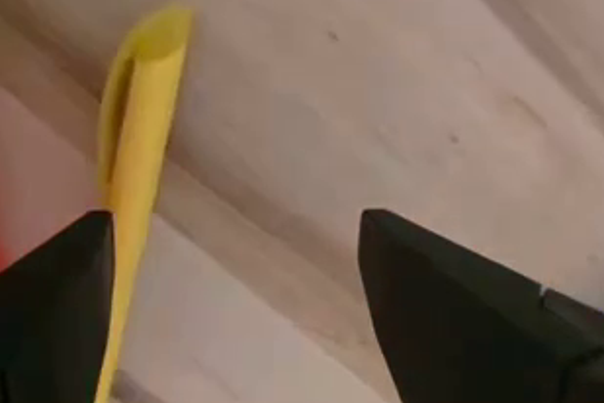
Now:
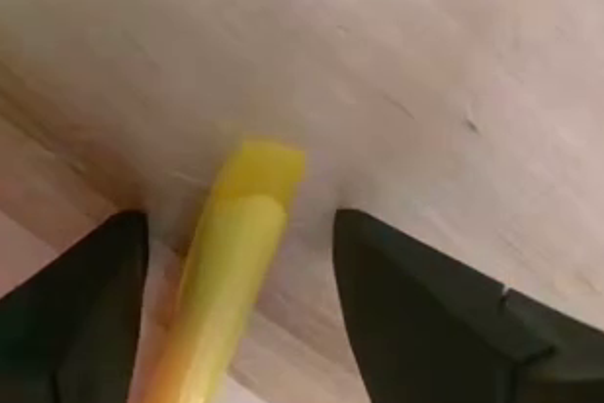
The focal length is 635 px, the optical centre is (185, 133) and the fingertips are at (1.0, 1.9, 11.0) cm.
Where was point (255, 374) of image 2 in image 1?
[189, 224]
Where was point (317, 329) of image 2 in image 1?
[243, 197]
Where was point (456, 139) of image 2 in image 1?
[323, 43]
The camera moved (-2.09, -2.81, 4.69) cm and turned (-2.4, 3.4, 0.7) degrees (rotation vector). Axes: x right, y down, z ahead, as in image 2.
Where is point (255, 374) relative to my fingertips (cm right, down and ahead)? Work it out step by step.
Match in image 1: (189, 224)
Lens distortion: small
With the camera's turn undone = (189, 224) rotated by (2.4, -3.4, -0.7) degrees = (152, 197)
Disparity in y = 197 - 374 = -177 px
Pixels from centre = 197 - 133 = 64 px
Depth = (focal length × move down - pixels from centre × move ahead) / disparity = (635 × (-2.81) - 64 × 4.69) / (-177) = (-1784.35 - 300.16) / (-177) = -2084.51 / (-177) = 11.8 cm
Right of the camera = (x - centre x) × depth / focal length = (255 - 185) × 11.8 / 635 = 1.3 cm
Down from the camera = (y - centre y) × depth / focal length = (374 - 133) × 11.8 / 635 = 4.5 cm
Offset = (right, down, depth) - fingertips = (1.3, 4.5, 11.8) - (1.0, 1.9, 11.0) = (0.3, 2.6, 0.8) cm
Is that point where the fingertips would close? no
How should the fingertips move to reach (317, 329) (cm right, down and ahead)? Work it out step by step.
Match in image 1: (243, 197)
Lens distortion: small
With the camera's turn undone = (243, 197) rotated by (2.4, -3.4, -0.7) degrees = (206, 170)
Disparity in y = 170 - 329 = -159 px
Pixels from centre = 170 - 133 = 37 px
Depth = (focal length × move down - pixels from centre × move ahead) / disparity = (635 × (-2.81) - 37 × 4.69) / (-159) = (-1784.35 - 173.53) / (-159) = -1957.88 / (-159) = 12.3 cm
Right of the camera = (x - centre x) × depth / focal length = (317 - 185) × 12.3 / 635 = 2.6 cm
Down from the camera = (y - centre y) × depth / focal length = (329 - 133) × 12.3 / 635 = 3.8 cm
Offset = (right, down, depth) - fingertips = (2.6, 3.8, 12.3) - (1.0, 1.9, 11.0) = (1.6, 1.9, 1.3) cm
Is that point where the fingertips would close? no
